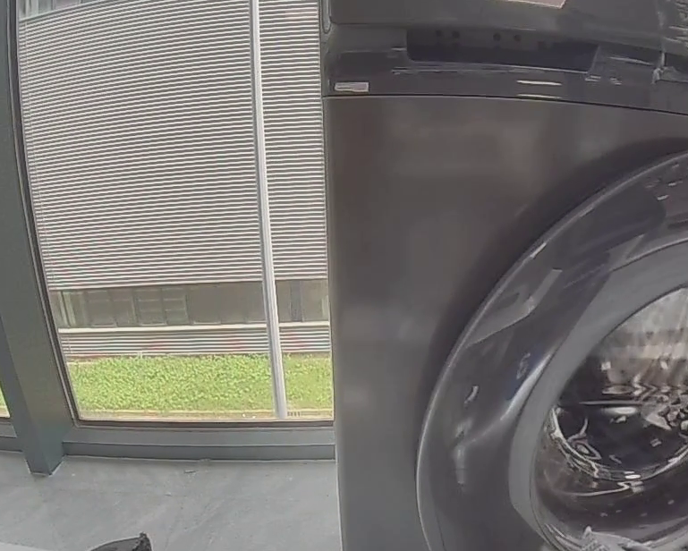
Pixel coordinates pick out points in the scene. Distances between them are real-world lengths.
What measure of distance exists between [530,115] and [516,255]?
0.286 feet

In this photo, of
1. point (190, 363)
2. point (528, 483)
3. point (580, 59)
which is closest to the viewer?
point (580, 59)

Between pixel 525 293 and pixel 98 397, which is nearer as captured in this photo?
pixel 525 293

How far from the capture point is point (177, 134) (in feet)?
2.958

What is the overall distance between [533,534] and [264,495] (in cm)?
69.3

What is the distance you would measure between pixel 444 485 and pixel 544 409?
8.8 cm

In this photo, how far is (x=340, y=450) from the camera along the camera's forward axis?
0.330 meters

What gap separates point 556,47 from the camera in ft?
0.806

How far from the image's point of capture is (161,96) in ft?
2.890

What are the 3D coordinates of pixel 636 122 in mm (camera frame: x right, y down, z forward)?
(185, -100, 260)

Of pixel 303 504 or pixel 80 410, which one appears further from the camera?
pixel 80 410

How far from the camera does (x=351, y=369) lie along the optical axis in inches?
12.20

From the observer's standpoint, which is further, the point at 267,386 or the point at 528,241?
the point at 267,386

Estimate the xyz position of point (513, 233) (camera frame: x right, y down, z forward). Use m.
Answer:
(0.106, -0.027, 0.283)

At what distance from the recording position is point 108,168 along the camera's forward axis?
91.7cm

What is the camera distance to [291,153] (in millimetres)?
912

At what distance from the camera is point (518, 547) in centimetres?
32.8

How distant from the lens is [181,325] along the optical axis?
1012 millimetres

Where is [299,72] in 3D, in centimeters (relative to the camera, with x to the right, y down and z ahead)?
(-8.8, -39.6, 86.7)

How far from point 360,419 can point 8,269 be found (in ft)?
2.984

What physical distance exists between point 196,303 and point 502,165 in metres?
0.851

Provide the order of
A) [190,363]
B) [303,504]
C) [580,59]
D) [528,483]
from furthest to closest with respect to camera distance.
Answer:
1. [190,363]
2. [303,504]
3. [528,483]
4. [580,59]

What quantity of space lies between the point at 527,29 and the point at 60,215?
3.323 feet
